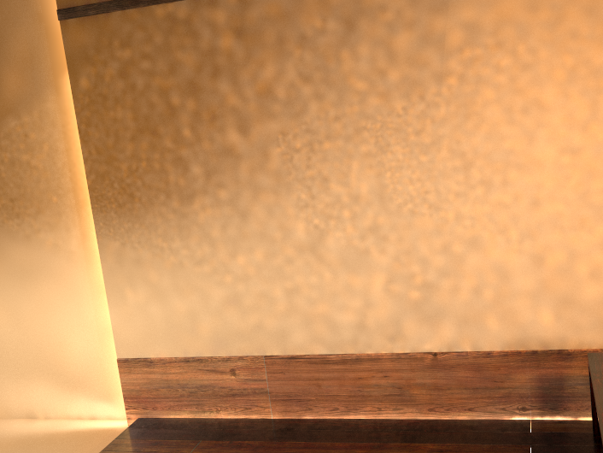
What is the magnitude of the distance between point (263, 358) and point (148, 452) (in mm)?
669

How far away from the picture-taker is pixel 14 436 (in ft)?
13.2

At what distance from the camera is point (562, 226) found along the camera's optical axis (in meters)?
3.12

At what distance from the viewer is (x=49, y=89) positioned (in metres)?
3.77

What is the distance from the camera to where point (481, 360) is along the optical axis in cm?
333

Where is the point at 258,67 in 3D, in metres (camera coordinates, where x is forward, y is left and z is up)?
(3.37, 0.19, 0.71)

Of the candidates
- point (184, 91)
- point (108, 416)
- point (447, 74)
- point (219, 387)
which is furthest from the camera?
point (108, 416)

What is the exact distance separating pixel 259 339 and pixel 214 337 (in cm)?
23

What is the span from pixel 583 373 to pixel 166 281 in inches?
77.5

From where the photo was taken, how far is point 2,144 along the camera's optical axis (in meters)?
3.91

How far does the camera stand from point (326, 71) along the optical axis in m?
3.29

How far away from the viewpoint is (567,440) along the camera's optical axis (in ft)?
10.1

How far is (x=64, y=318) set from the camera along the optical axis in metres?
4.02

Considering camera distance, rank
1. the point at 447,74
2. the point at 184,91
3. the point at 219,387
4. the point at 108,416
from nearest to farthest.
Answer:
the point at 447,74 → the point at 184,91 → the point at 219,387 → the point at 108,416

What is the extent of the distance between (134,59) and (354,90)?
106cm

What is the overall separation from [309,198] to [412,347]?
0.82 metres

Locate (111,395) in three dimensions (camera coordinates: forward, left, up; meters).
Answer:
(4.04, 1.00, -0.89)

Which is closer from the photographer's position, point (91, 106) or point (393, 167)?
point (393, 167)

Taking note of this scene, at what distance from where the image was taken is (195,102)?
3.50 m

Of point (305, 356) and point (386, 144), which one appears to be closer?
point (386, 144)

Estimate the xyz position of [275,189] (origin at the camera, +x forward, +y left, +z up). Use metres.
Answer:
(3.47, 0.12, 0.17)

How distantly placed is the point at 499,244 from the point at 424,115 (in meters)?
0.64
